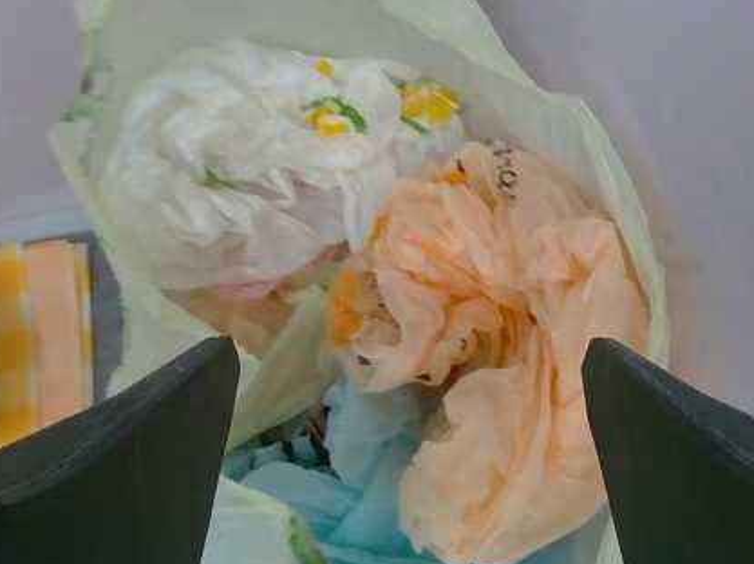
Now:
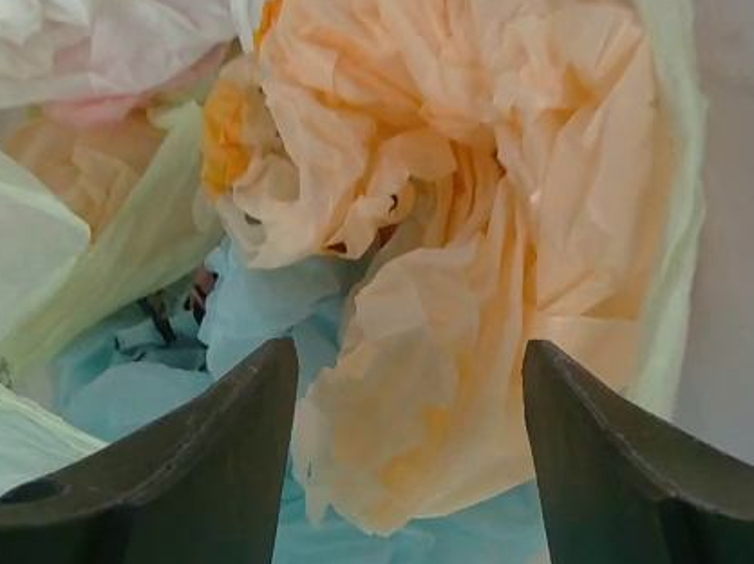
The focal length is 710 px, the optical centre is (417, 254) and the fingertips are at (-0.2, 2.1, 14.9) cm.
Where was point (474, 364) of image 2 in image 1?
[520, 444]
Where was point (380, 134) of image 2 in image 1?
[452, 302]
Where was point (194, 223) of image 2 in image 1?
[317, 367]
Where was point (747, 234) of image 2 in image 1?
[696, 357]
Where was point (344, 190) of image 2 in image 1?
[431, 336]
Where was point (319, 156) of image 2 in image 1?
[414, 314]
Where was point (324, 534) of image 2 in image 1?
out of view
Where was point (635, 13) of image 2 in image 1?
[611, 221]
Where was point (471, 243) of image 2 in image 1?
[515, 366]
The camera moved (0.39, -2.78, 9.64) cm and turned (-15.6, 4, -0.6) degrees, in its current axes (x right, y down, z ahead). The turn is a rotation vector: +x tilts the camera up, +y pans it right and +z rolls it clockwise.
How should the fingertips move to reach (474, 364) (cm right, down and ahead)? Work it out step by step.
Match in image 1: (520, 444)
Lens distortion: small
With the camera's turn undone = (520, 444) rotated by (15.6, -4, 0.6) degrees = (466, 246)
Parallax in y = 246 - 364 = -118 px
Pixels from centre = 246 - 254 = -8 px
Depth = (focal length * move down - pixels from centre * move ahead) / parallax = (710 * (-2.78) - (-8) * 9.64) / (-118) = (-1973.8 - (-77.12)) / (-118) = -1896.68 / (-118) = 16.1 cm
Right of the camera = (x - centre x) * depth / focal length = (474 - 417) * 16.1 / 710 = 1.3 cm
Down from the camera = (y - centre y) * depth / focal length = (364 - 254) * 16.1 / 710 = 2.5 cm
From the fingertips = (right, down, depth) - fingertips = (1.3, 2.5, 16.1) - (-0.2, 2.1, 14.9) = (1.5, 0.4, 1.2) cm
Would the fingertips close on that exact spot? maybe
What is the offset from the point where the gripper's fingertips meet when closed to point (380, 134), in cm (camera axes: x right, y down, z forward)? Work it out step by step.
Match in image 1: (452, 302)
Lens distortion: small
With the camera's turn undone = (452, 302) rotated by (15.6, -4, 0.6) degrees = (403, 107)
Parallax in y = 107 - 134 = -27 px
Pixels from centre = 107 - 254 = -147 px
Depth = (focal length * move down - pixels from centre * move ahead) / parallax = (710 * (-2.78) - (-147) * 9.64) / (-27) = (-1973.8 - (-1417.08)) / (-27) = -556.72 / (-27) = 20.6 cm
Right of the camera = (x - centre x) * depth / focal length = (380 - 417) * 20.6 / 710 = -1.1 cm
Down from the camera = (y - centre y) * depth / focal length = (134 - 254) * 20.6 / 710 = -3.5 cm
From the fingertips = (right, down, depth) - fingertips = (-1.1, -3.5, 20.6) - (-0.2, 2.1, 14.9) = (-0.9, -5.6, 5.7) cm
Would the fingertips close on that exact spot? no
